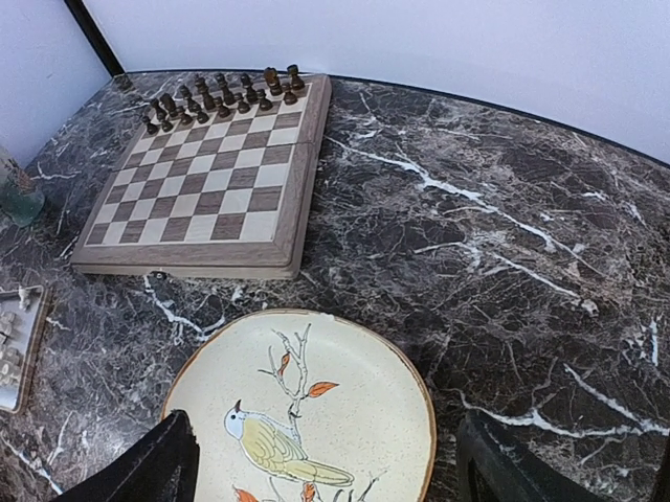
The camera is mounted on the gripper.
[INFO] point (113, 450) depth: 25.1 cm
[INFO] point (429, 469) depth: 18.4 cm
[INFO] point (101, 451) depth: 25.2 cm
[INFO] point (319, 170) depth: 37.1 cm
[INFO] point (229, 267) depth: 30.2 cm
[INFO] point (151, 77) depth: 63.8 cm
